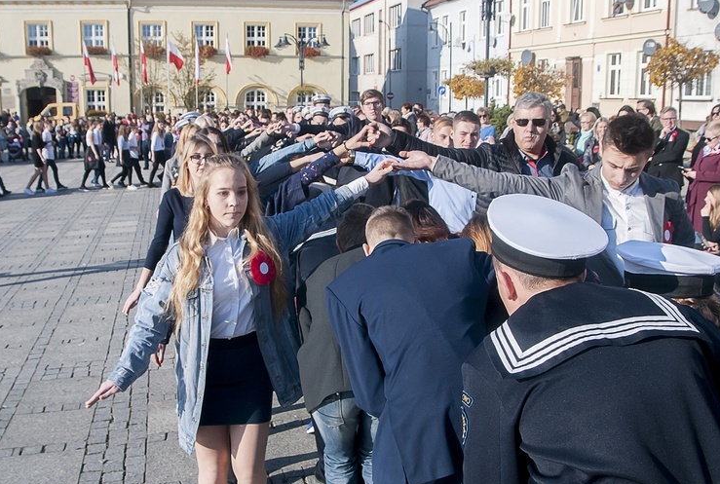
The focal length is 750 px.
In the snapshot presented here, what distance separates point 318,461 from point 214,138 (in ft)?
8.48

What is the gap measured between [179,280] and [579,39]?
119 feet

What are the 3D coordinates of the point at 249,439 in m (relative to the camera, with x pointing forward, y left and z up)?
(3.65, 0.54, -0.97)

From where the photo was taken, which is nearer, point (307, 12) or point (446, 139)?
point (446, 139)

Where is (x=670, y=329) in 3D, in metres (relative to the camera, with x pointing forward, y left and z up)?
(1.68, -0.70, -0.20)

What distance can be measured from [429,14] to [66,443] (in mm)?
54511

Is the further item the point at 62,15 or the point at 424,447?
the point at 62,15

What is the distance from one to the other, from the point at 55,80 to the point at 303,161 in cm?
5593

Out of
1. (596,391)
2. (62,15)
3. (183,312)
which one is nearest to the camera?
(596,391)

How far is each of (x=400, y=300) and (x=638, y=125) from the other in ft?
5.11

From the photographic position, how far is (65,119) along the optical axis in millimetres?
41532

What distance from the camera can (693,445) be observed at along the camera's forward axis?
1.62 m

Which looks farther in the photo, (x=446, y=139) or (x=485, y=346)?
(x=446, y=139)

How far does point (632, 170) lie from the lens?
3.59 m

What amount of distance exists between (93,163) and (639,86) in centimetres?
2354

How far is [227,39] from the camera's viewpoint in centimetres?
5252

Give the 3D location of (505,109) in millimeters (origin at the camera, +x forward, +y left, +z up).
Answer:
(24428, -4754, 4340)

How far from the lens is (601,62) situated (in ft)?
115

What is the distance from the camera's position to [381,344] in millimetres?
2816

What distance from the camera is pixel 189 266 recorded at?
3525 millimetres

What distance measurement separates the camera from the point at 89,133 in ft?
68.1

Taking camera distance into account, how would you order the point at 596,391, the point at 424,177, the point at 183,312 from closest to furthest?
the point at 596,391 → the point at 183,312 → the point at 424,177

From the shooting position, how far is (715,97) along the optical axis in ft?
92.1
